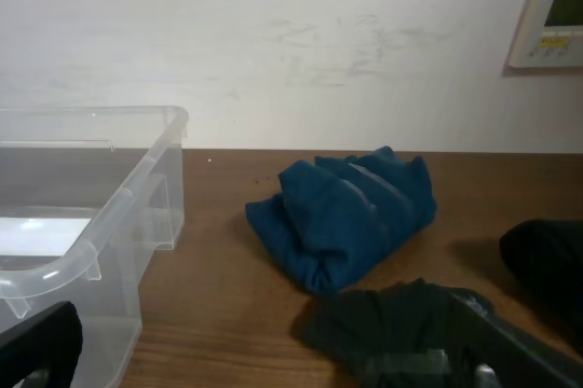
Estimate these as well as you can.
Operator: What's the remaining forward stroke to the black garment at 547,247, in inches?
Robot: ~6.6 inches
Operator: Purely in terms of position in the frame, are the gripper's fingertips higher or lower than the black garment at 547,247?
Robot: Lower
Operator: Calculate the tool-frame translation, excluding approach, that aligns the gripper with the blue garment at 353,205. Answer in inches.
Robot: Right: 3.6 inches, then down: 2.6 inches
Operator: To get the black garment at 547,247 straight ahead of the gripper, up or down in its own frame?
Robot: Down
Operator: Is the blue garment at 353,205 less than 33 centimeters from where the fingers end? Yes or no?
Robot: Yes
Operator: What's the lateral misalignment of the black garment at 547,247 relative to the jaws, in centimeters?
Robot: Right: 24.5 centimeters
